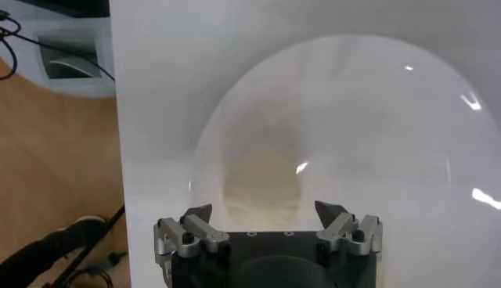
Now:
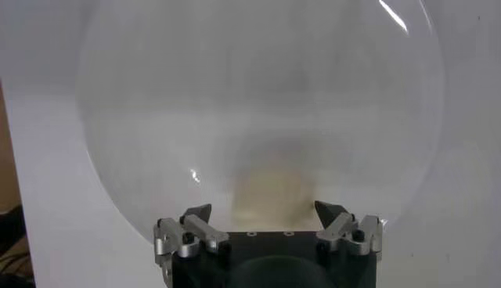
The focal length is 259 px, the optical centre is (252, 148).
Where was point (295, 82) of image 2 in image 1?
[366, 171]
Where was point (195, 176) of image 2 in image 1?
hidden
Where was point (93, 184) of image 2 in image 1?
hidden
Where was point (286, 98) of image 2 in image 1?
[357, 184]
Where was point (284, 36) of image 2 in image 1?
[358, 133]
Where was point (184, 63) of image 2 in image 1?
[271, 156]
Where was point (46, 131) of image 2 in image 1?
[153, 207]
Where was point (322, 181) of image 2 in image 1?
[386, 256]
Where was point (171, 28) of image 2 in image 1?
[263, 129]
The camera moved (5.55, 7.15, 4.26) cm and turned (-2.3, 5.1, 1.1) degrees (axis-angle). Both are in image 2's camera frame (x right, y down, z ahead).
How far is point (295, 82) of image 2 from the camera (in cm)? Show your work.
Match in image 1: (366, 171)
Lens distortion: small
Corrected for the turn = (366, 171) rotated by (2.3, -5.1, -1.1) degrees = (340, 158)
Shift in y = 158 - 82 = 76 px
Pixels from centre = 158 - 148 = 10 px
Depth = (focal length × move down - pixels from centre × move ahead) / shift = (259 × 7.15 - 10 × 4.26) / 76 = (1851.85 - 42.6) / 76 = 1809.25 / 76 = 23.8 cm
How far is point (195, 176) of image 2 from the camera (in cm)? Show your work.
Match in image 1: hidden, so can't triangulate
Estimated depth ≈ 24.8 cm
